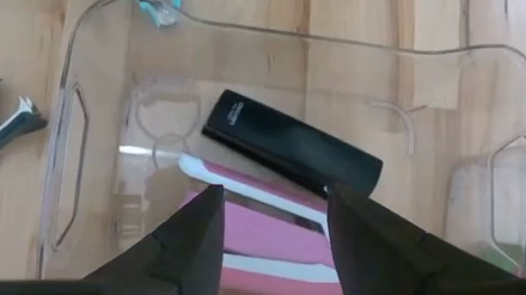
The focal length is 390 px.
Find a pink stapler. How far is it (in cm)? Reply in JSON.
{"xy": [276, 258], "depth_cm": 25.0}
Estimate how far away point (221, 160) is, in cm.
28.9
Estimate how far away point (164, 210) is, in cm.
27.7
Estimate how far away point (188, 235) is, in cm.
7.2
